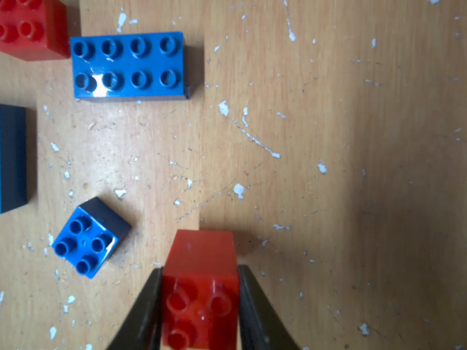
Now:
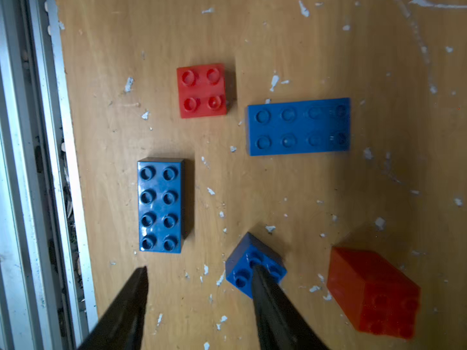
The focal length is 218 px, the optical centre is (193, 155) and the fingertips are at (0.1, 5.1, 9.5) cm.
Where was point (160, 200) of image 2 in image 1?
out of view
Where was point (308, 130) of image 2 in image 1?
[132, 68]
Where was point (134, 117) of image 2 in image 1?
out of view
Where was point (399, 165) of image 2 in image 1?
[257, 122]
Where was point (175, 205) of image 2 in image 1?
out of view
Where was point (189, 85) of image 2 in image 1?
[2, 10]
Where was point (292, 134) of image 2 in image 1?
[114, 72]
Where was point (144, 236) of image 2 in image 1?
out of view
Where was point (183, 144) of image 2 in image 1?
[23, 90]
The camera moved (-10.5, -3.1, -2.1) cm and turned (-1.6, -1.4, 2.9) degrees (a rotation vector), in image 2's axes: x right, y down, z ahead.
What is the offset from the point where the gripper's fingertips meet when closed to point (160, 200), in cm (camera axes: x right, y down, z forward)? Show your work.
In image 1: out of view, so can't triangulate
Depth ≈ 15.7 cm
Right of the camera ≈ -2.4 cm
Down from the camera ≈ 3.0 cm
Offset = (right, down, depth) − fingertips = (-2.4, 3.0, 15.7) − (0.1, 5.1, 9.5) = (-2.5, -2.1, 6.2) cm
Between the fingers? no
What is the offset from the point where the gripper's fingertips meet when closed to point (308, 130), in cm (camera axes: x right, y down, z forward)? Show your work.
In image 1: (132, 68)
Lens distortion: small
Corrected for the turn = (132, 68) rotated by (1.6, 1.4, -2.9) degrees = (133, 65)
Shift in x = 133 − 308 = -175 px
Pixels from centre = 133 − 193 = -60 px
Depth = (focal length × move right − pixels from centre × move ahead) ÷ shift = (218 × (-10.5) − (-60) × (-2.1)) ÷ (-175) = (-2289 − 126) ÷ (-175) = -2415 ÷ (-175) = 13.8 cm
Right of the camera = (x − centre x) × depth ÷ focal length = (308 − 193) × 13.8 ÷ 218 = 7.3 cm
Down from the camera = (y − centre y) × depth ÷ focal length = (130 − 155) × 13.8 ÷ 218 = -1.6 cm
Offset = (right, down, depth) − fingertips = (7.3, -1.6, 13.8) − (0.1, 5.1, 9.5) = (7.2, -6.7, 4.3) cm
Between the fingers? no
